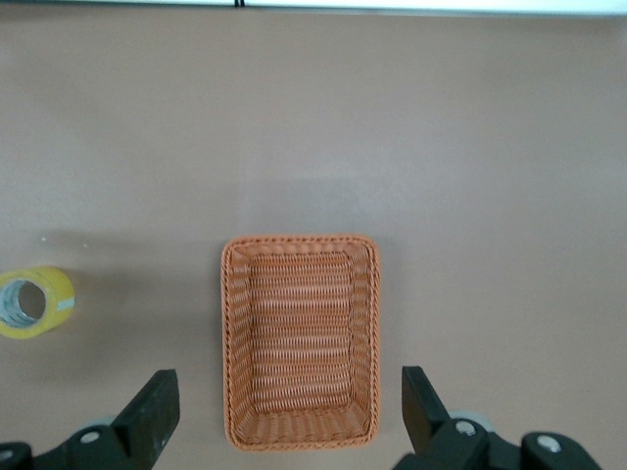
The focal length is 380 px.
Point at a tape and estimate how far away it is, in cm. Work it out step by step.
Pixel: (57, 290)
Endpoints: (37, 266), (37, 335)
Span in pixels = 335 - 266 = 69 px
Physical span ~ 10.7 cm
Distance = focal length * physical span / span in pixels = 380 * 10.7 / 69 = 58.9 cm
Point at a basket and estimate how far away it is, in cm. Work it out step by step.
Pixel: (299, 240)
Endpoints: (299, 236), (304, 449)
Span in pixels = sqrt((304 - 299)**2 + (449 - 236)**2) = 213 px
Physical span ~ 33.6 cm
Distance = focal length * physical span / span in pixels = 380 * 33.6 / 213 = 59.9 cm
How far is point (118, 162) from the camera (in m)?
0.623
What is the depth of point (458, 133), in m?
0.646
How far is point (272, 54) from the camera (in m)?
0.627
